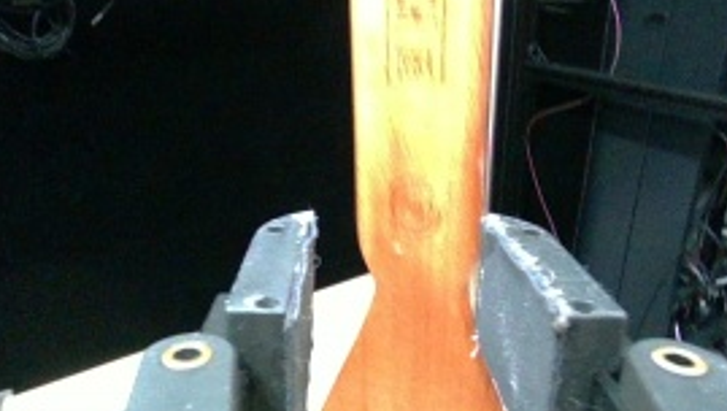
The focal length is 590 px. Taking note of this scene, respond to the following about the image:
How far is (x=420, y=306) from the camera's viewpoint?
0.334 feet

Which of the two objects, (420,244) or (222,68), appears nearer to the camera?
(420,244)

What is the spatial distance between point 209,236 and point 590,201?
0.92 m

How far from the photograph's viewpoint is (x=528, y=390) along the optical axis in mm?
81

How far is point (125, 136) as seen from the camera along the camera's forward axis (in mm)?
1033

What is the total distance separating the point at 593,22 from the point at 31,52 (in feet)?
3.71

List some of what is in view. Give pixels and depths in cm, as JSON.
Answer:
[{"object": "flat wooden spatula", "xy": [425, 298], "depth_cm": 10.1}]

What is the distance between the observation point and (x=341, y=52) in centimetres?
122.1

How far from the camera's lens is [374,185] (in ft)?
0.32

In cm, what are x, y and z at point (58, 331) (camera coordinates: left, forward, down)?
(57.6, 107.7, 23.7)

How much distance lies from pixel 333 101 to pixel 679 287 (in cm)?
97.6

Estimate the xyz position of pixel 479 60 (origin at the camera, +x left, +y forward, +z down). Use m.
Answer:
(-0.018, 0.092, -0.022)

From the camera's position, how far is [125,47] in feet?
3.23

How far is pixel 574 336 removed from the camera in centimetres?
7.3

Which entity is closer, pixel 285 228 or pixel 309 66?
pixel 285 228

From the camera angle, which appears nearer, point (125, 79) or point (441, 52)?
point (441, 52)

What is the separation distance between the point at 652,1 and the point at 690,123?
0.27 m

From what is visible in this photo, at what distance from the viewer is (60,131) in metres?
0.97
